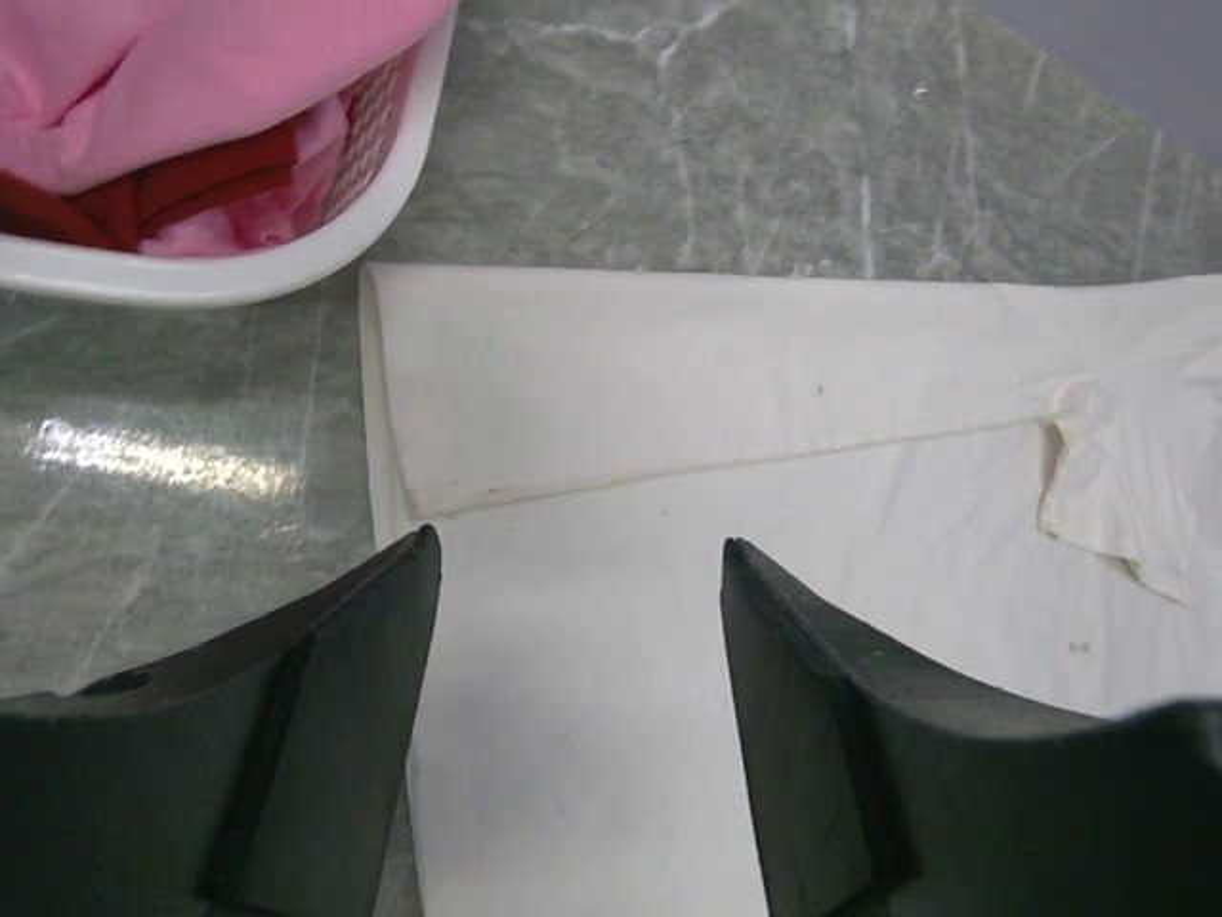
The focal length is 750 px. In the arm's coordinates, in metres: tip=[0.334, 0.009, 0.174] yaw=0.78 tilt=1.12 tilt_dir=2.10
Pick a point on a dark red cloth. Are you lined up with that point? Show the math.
Dark red cloth: pixel (125, 211)
Going straight down, the gripper lands at: (407, 573)
Error right in the picture: about -0.096 m
Error up in the picture: about 0.089 m
Picture right, in the arm's axes = (cos(yaw), sin(yaw)) = (cos(0.78), sin(0.78)) = (0.711, 0.703)
Picture up, in the arm's axes = (-sin(yaw), cos(yaw)) = (-0.703, 0.711)
Move = error right * picture right + error up * picture up = -0.096 * (0.711, 0.703) + 0.089 * (-0.703, 0.711) = (-0.131, -0.004) m
Goal = tip + move = (0.334, 0.009) + (-0.131, -0.004) = (0.203, 0.005) m
Distance to move = sqrt((-0.131)^2 + (-0.004)^2) = 0.131 m
Lined up (within 0.02 m)? 0.131 >= 0.02, so no
